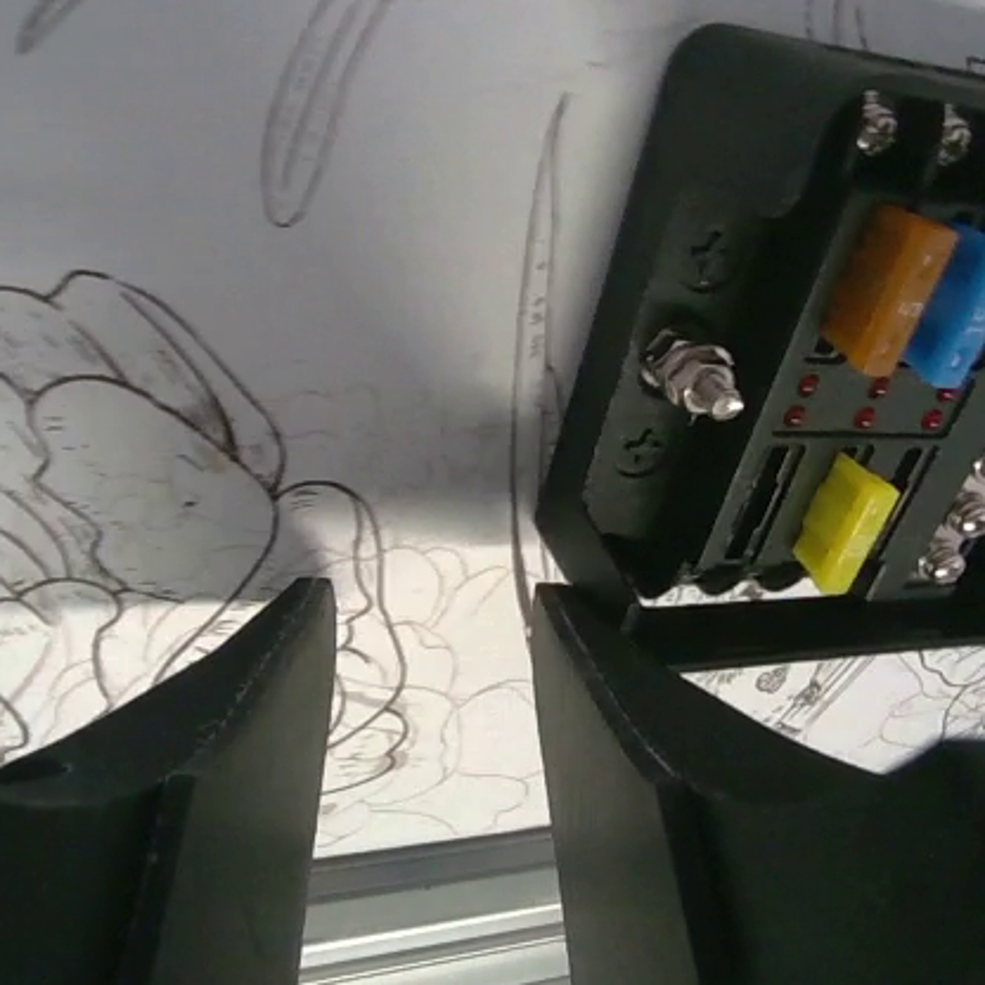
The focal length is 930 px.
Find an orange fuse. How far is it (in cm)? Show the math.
Position in the image: (900, 256)
Edge pixels: (849, 361), (919, 216)
Size in the image = √((919 − 849)² + (361 − 216)²) = 161 px
Physical size ≈ 1.8 cm
Depth = focal length × physical size / size in the image = 930 × 1.8 / 161 = 10.4 cm
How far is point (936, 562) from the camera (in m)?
0.15
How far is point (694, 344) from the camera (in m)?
0.12
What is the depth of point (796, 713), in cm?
22.0
